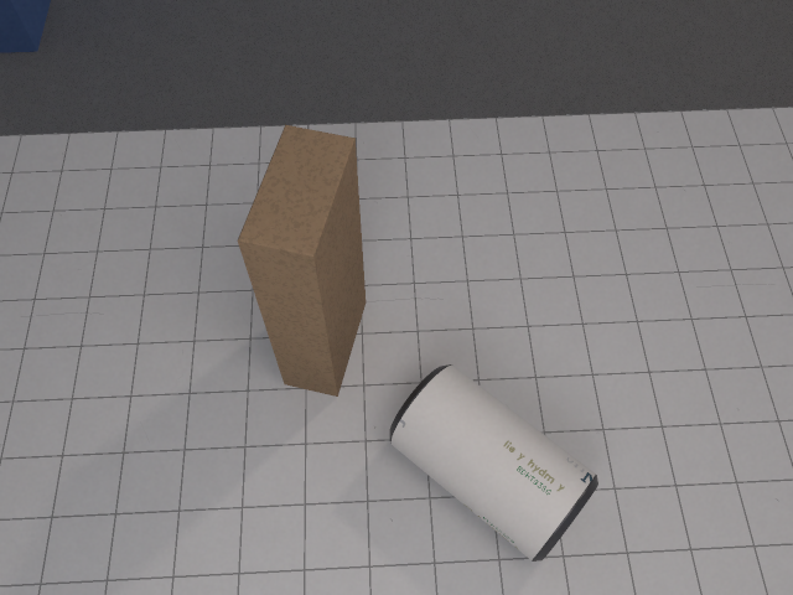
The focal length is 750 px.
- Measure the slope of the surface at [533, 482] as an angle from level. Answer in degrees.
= 10
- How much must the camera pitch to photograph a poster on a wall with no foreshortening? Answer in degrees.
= 61
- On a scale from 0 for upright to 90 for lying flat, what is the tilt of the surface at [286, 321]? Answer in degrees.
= 0
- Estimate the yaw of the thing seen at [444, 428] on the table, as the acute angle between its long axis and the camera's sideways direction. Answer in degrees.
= 40
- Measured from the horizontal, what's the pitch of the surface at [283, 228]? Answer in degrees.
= 0
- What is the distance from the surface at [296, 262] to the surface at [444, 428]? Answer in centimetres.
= 14.8
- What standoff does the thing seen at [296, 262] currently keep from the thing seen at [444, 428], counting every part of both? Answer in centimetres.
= 5.3
